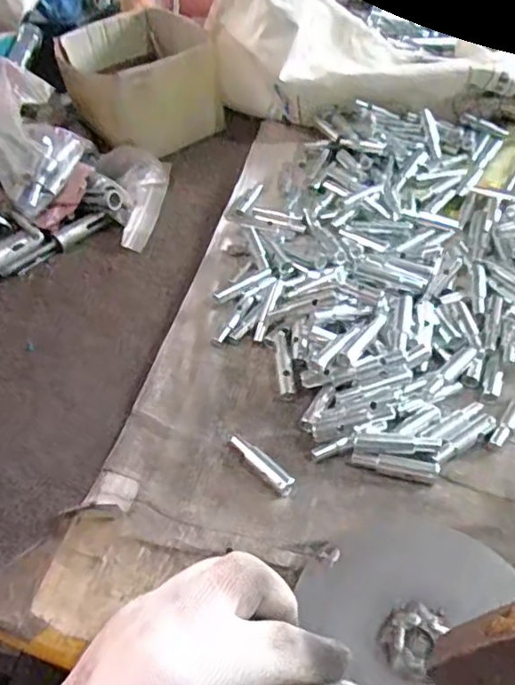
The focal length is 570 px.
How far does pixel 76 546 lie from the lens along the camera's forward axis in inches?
12.74

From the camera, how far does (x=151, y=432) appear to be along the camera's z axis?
379 mm

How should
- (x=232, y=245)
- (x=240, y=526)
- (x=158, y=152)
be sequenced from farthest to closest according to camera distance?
(x=158, y=152), (x=232, y=245), (x=240, y=526)

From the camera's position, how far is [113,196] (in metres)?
0.534

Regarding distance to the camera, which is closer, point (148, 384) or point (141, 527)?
point (141, 527)

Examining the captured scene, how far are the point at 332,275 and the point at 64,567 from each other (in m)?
0.257

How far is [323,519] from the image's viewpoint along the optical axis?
12.78 inches

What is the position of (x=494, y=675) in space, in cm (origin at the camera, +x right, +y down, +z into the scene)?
(6.1, 8.5, 14.4)

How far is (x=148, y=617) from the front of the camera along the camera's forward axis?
238 mm

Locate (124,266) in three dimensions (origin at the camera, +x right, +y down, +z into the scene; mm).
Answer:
(-121, -69, 521)

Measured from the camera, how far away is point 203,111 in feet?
2.101

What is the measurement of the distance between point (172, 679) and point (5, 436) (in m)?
0.230

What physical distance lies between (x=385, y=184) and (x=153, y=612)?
437mm

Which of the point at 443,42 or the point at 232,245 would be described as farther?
the point at 443,42

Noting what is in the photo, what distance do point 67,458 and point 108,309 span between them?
150 millimetres

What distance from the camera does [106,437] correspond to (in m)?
0.381

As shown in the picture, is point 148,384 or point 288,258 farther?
point 288,258

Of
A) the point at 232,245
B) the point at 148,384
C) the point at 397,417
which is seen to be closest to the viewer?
the point at 397,417

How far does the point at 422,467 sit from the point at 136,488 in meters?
0.174

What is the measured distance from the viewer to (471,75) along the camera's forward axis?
0.571 meters

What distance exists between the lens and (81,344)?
17.84 inches

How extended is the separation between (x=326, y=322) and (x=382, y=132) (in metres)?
0.262

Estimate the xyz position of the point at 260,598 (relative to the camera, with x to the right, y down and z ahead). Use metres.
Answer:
(0.001, 0.111, 0.245)
